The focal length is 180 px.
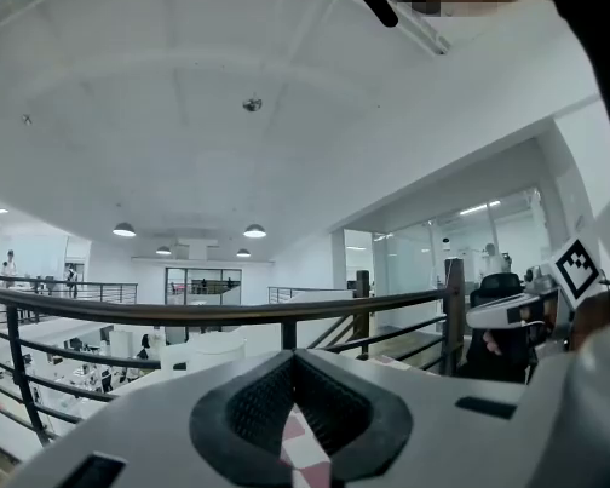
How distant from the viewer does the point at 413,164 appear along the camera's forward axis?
180.1 centimetres

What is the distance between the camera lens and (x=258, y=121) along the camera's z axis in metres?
2.587

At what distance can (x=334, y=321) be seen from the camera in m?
2.417

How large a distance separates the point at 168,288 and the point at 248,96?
20.624 feet

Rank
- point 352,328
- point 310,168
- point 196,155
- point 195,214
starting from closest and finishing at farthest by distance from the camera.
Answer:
point 352,328 → point 196,155 → point 310,168 → point 195,214

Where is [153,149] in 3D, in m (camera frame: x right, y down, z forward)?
(-2.829, -1.871, 2.602)

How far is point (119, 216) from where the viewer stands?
3.898m

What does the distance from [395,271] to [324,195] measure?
8.387 feet

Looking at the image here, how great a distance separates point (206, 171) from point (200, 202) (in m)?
1.365

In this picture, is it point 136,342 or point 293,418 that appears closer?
point 293,418

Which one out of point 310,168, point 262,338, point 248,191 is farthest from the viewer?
point 248,191

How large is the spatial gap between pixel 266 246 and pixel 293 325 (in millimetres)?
6319

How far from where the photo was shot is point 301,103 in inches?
91.80

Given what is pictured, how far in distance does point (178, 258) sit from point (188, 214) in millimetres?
1662

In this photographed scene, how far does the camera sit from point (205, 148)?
292.4 centimetres

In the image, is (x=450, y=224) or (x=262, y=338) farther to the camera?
(x=450, y=224)

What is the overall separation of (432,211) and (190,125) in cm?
451.5

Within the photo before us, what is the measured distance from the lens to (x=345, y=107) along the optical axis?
7.842 ft

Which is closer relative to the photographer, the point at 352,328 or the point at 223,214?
the point at 352,328

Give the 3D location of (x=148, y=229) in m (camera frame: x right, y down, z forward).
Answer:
(-5.350, -0.589, 4.982)

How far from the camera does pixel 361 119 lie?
257.3 centimetres

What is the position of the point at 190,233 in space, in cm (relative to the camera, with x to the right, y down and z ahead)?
(-412.6, -44.6, 586.5)

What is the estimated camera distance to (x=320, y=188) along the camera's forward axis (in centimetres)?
368.4
